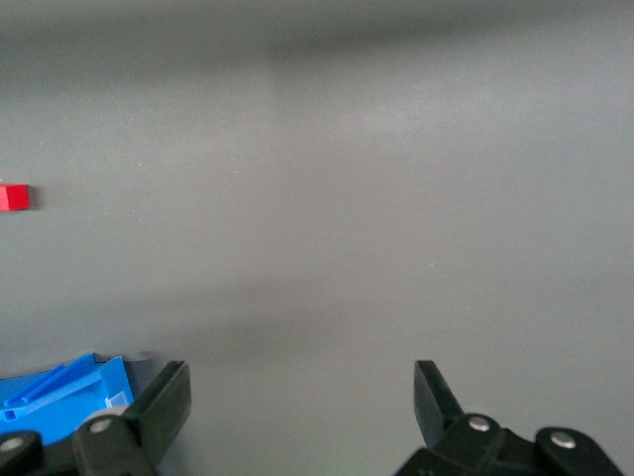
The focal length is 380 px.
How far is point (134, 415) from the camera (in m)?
0.12
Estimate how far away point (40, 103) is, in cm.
54.8
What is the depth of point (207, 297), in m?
0.59
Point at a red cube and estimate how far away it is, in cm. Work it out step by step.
Pixel: (14, 195)
Edges: (14, 184), (14, 210)
Size in the image = 210 - 184 = 26 px
Physical size ≈ 3.8 cm
Depth = focal length × physical size / size in the image = 380 × 3.8 / 26 = 55.5 cm
